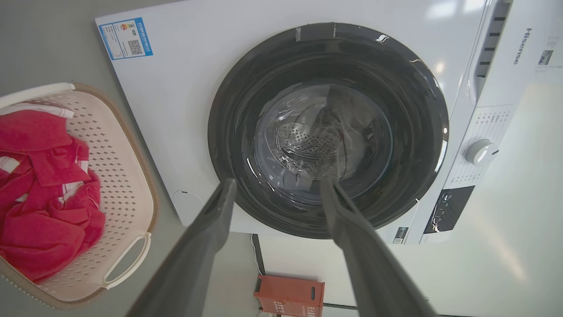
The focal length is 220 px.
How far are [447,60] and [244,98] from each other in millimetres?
422

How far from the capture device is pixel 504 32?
38.6cm

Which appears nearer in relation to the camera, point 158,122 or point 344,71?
point 344,71

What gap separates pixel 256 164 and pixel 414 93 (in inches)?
15.57

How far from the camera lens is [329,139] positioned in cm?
56.7

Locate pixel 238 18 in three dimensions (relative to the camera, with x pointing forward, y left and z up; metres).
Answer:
(0.429, 0.087, 0.298)

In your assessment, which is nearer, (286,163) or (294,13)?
(294,13)

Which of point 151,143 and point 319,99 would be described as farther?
point 151,143

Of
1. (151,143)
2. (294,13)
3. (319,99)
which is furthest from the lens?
(151,143)

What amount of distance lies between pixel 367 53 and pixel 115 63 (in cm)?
57.6

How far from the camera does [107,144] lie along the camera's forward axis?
1.372 feet

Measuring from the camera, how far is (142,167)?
1.440ft

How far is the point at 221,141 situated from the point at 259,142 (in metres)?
0.093

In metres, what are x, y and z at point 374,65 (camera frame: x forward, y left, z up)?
(0.430, -0.184, 0.204)

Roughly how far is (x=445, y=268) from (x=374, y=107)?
61.6 centimetres

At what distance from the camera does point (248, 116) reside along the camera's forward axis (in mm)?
510

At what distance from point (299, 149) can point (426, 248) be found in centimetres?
51.6

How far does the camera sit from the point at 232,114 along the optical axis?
50.0 cm

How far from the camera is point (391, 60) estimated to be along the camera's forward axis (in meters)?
0.425

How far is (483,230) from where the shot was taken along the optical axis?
607mm

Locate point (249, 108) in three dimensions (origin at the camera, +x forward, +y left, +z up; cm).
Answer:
(50.0, 7.4, 13.5)

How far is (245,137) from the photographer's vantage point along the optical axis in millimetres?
534

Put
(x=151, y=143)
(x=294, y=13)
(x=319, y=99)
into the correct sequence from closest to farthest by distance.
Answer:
(x=294, y=13) → (x=319, y=99) → (x=151, y=143)
